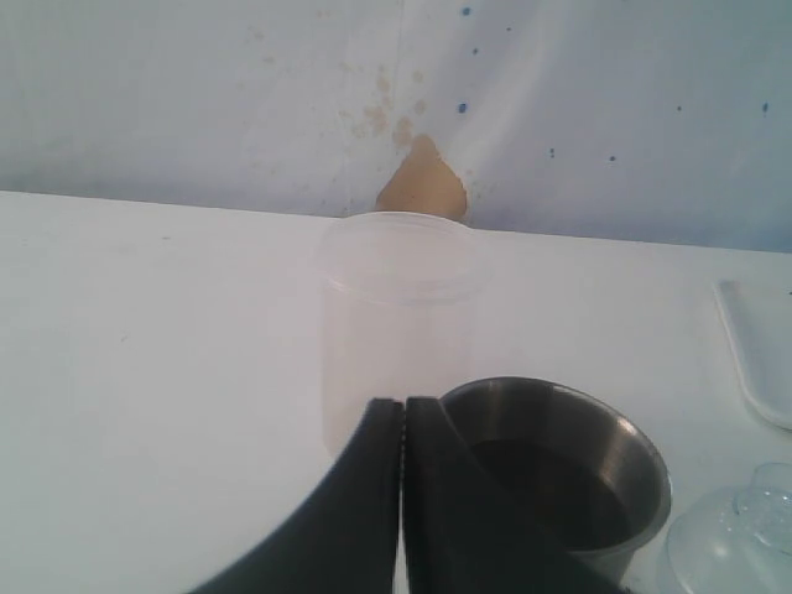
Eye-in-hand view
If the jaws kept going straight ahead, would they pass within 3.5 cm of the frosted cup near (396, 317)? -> Nope
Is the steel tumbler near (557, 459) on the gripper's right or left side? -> In the photo, the steel tumbler near (557, 459) is found to the right of the gripper.
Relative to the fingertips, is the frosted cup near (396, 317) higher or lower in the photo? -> In the photo, the frosted cup near (396, 317) appears higher than the fingertips.
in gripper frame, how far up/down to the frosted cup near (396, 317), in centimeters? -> In the end effector's frame, the vertical correction needed to align with the frosted cup near (396, 317) is 5.5 cm down.
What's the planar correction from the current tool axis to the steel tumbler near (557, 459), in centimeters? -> The alignment correction needed for the steel tumbler near (557, 459) in the end effector's frame is 6.6 cm to the right and 9.1 cm down.
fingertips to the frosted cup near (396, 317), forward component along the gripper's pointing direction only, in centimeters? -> Measured along the approach axis, the fingertips are short of the frosted cup near (396, 317) by 17.1 cm.
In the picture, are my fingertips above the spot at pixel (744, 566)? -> Yep.
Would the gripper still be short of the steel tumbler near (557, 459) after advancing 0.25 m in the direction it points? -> Nope
